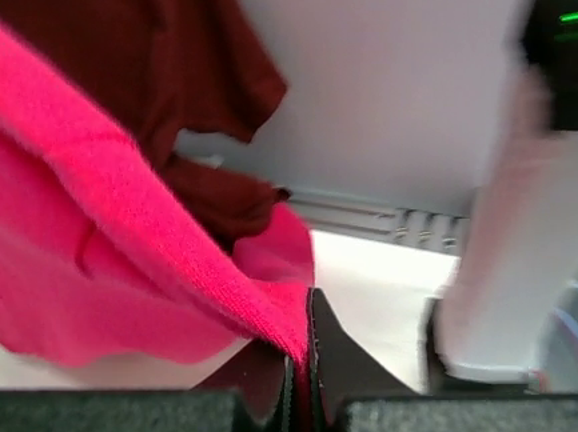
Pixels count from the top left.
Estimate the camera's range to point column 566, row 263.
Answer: ~245 millimeters
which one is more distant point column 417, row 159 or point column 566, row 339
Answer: point column 417, row 159
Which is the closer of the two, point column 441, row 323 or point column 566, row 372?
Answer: point column 441, row 323
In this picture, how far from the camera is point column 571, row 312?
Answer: ~498 millimeters
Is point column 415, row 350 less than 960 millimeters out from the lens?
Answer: yes
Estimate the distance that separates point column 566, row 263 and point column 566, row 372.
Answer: ~270 millimeters
